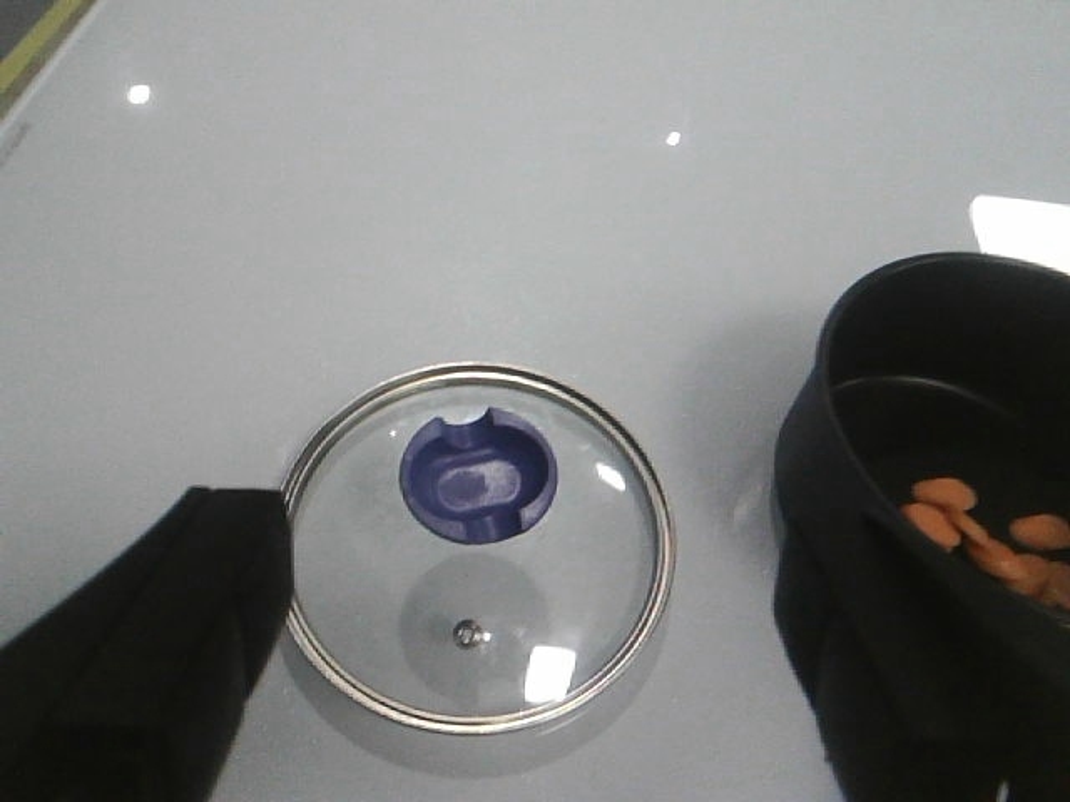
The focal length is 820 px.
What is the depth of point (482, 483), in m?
0.320
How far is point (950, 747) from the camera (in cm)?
7.2
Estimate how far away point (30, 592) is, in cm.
33.3
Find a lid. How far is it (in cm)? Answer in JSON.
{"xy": [480, 517], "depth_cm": 31.0}
